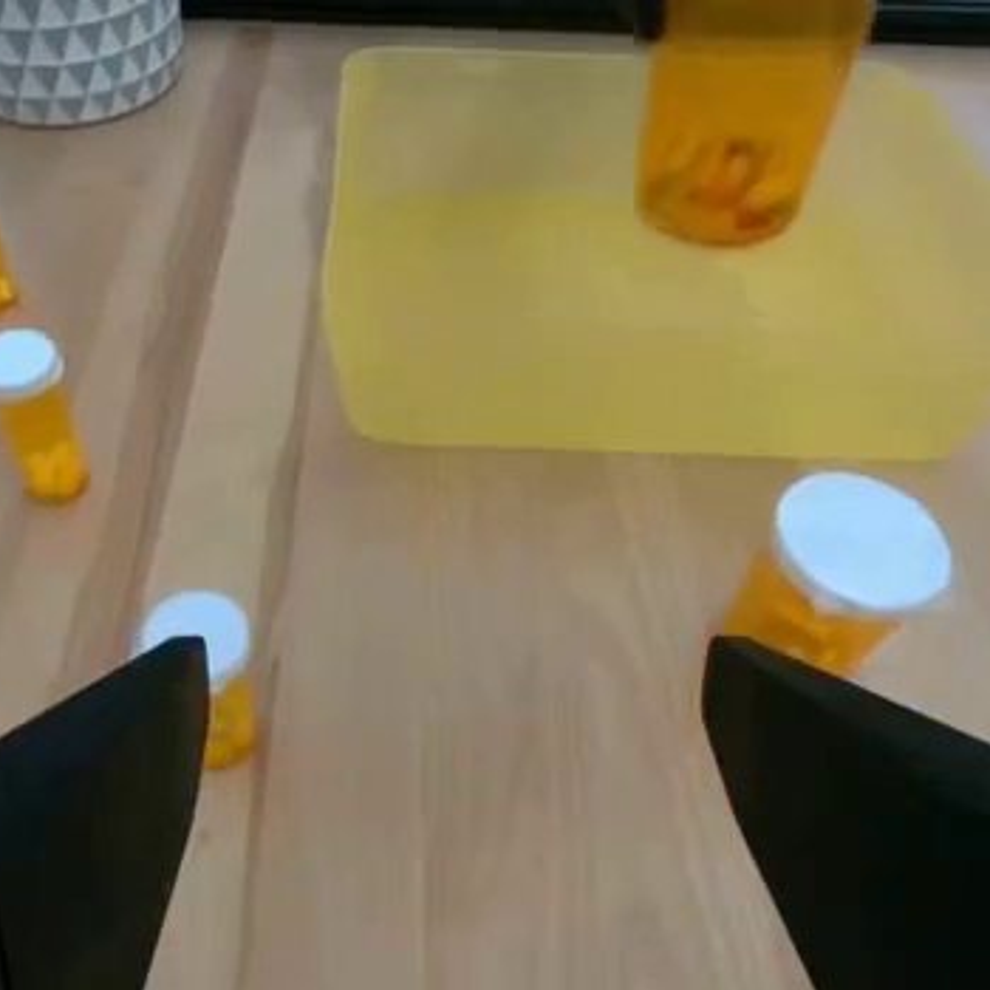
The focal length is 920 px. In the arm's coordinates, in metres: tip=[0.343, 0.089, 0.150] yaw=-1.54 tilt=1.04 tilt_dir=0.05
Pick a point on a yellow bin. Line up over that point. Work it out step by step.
Yellow bin: pixel (674, 284)
Spot straight below the gripper: (418, 983)
Gap right in the image ≈ 0.121 m
Gap up in the image ≈ 0.283 m
Image right, in the arm's axes = (cos(yaw), sin(yaw)) = (cos(-1.54), sin(-1.54)) = (0.031, -1.000)
Image up, in the arm's axes = (-sin(yaw), cos(yaw)) = (1.000, 0.031)
Move = gap right × image right + gap up × image up = 0.121 × (0.031, -1.000) + 0.283 × (1.000, 0.031) = (0.287, -0.112) m
Goal = tip + move = (0.343, 0.089) + (0.287, -0.112) = (0.630, -0.023) m
Length of the move = √(0.287² + (-0.112)²) = 0.308 m
Lined up already (within 0.02 m)? 0.308 ≥ 0.02, so no
